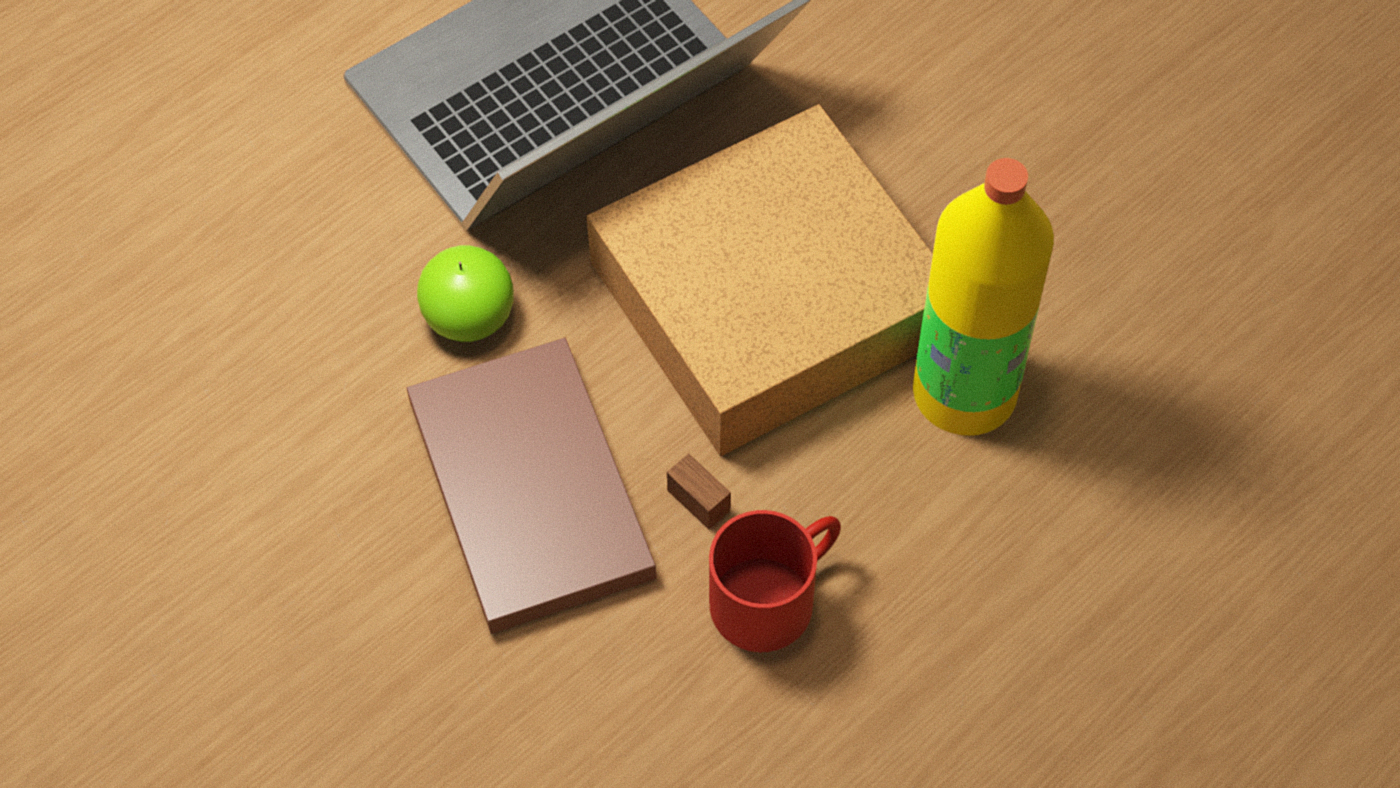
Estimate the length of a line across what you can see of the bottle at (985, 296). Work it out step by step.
True span ≈ 8.6 cm
Edge pixels: (928, 283), (1038, 309)
Apparent span = √((1038 − 928)² + (309 − 283)²) = 113 px
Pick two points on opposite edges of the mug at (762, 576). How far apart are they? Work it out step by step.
True span ≈ 11.0 cm
Edge pixels: (738, 646), (784, 514)
Apparent span = √((784 − 738)² + (646 − 514)²) = 140 px
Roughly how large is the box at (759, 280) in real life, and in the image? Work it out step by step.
True span ≈ 24.1 cm
Edge pixels: (643, 341), (898, 209)
Apparent span = √((898 − 643)² + (341 − 209)²) = 287 px
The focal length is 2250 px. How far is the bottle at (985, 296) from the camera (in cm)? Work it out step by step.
Distance from the camera = focal length × true span / apparent span = 2250 × 8.6 / 113 = 171.2 cm
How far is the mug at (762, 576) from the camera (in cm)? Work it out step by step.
Distance from the camera = focal length × true span / apparent span = 2250 × 11.0 / 140 = 176.8 cm
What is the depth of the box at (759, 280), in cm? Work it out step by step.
Distance from the camera = focal length × true span / apparent span = 2250 × 24.1 / 287 = 188.9 cm
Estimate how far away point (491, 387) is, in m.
1.863
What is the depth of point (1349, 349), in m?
1.907
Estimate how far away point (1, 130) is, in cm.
202.8
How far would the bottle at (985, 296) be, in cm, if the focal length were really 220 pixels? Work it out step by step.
Distance from the camera = focal length × true span / apparent span = 220 × 8.6 / 113 = 16.7 cm
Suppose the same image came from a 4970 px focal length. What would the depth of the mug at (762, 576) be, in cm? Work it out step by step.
Distance from the camera = focal length × true span / apparent span = 4970 × 11.0 / 140 = 390.5 cm
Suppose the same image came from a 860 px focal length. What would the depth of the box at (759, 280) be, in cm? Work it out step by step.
Distance from the camera = focal length × true span / apparent span = 860 × 24.1 / 287 = 72.2 cm
